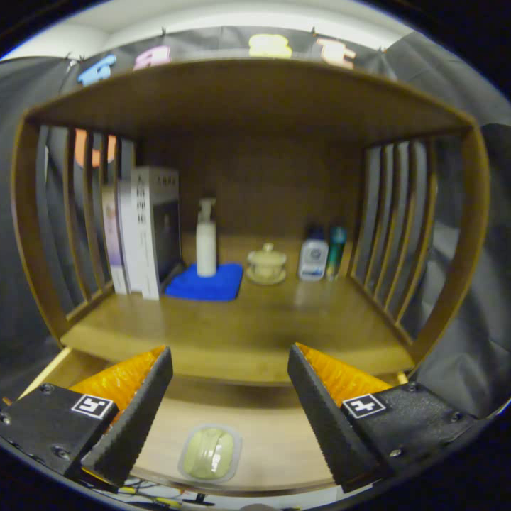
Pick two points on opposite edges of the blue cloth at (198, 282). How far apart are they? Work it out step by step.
Actual span ≈ 14.2 cm
Edges: (172, 282), (240, 282)
Span in pixels = 240 − 172 = 68 px
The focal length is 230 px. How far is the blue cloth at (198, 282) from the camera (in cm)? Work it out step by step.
Depth = focal length × actual span / span in pixels = 230 × 14.2 / 68 = 48.0 cm
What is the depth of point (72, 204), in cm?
29.6
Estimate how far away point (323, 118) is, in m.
0.27
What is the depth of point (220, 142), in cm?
46.4
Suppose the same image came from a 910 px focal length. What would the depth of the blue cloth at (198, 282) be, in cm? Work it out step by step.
Depth = focal length × actual span / span in pixels = 910 × 14.2 / 68 = 190.0 cm
